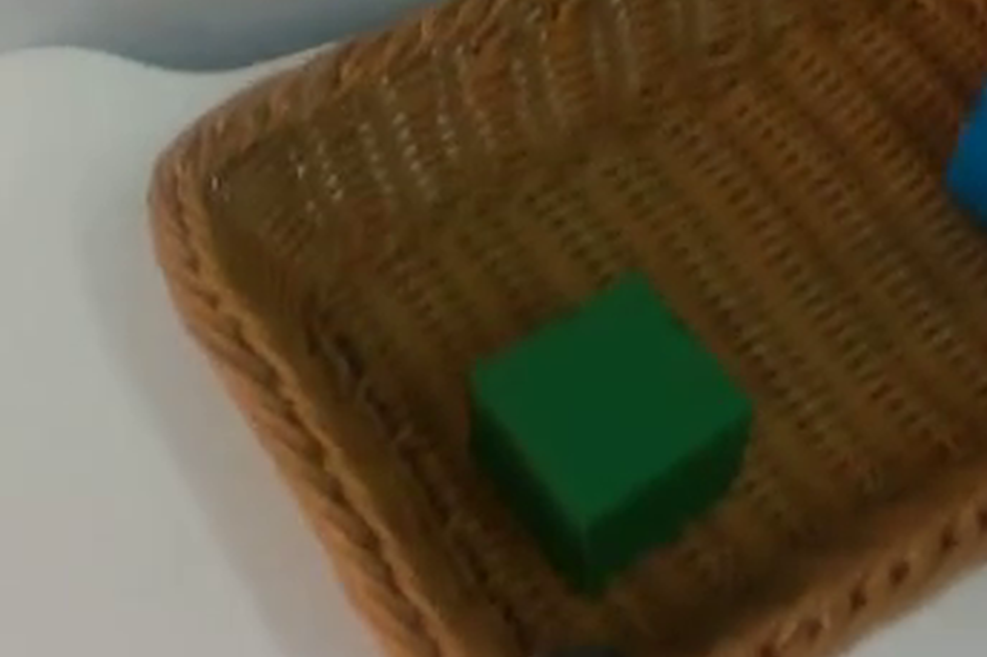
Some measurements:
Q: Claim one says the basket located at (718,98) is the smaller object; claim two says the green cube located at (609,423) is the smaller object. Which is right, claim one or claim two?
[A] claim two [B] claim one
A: A
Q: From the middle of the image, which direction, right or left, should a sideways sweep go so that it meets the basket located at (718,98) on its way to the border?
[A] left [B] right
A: B
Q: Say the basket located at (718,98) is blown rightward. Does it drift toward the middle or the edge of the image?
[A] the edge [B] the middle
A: A
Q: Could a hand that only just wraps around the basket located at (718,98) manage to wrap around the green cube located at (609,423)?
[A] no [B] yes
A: B
